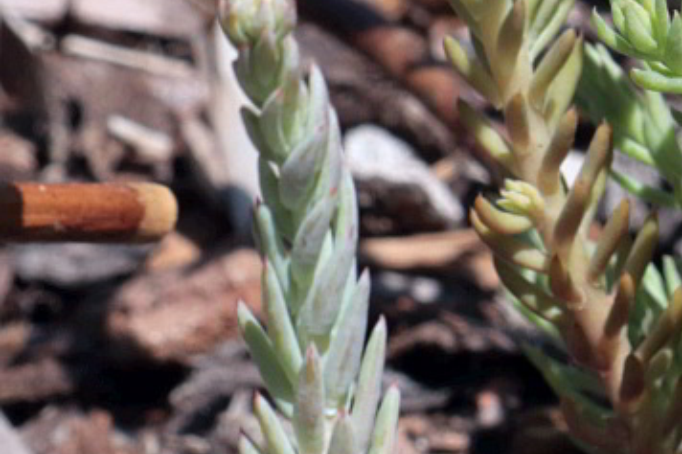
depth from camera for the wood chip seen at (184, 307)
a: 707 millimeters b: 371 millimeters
b: 371 millimeters
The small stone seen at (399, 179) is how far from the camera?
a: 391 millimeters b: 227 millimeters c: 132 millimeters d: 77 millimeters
a: 391 millimeters
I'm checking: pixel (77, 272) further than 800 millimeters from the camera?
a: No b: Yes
a: No
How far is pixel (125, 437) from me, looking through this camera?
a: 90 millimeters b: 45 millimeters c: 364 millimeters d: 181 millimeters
c: 364 millimeters
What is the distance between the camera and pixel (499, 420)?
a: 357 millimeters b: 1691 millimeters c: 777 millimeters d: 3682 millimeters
a: 357 millimeters
